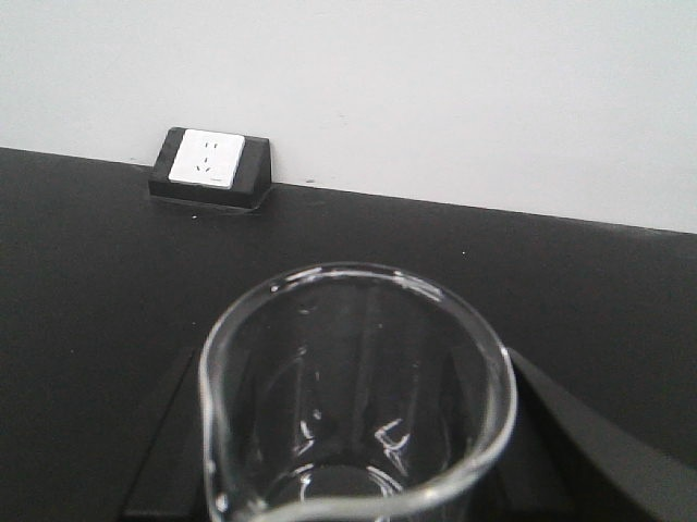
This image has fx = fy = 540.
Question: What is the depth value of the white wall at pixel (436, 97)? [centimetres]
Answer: 70 centimetres

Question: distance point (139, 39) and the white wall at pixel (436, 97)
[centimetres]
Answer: 40 centimetres

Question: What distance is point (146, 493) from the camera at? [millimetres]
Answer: 74 millimetres

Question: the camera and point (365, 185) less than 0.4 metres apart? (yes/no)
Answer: no

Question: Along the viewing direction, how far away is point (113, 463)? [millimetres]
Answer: 80 millimetres

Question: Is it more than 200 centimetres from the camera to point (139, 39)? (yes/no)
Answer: no

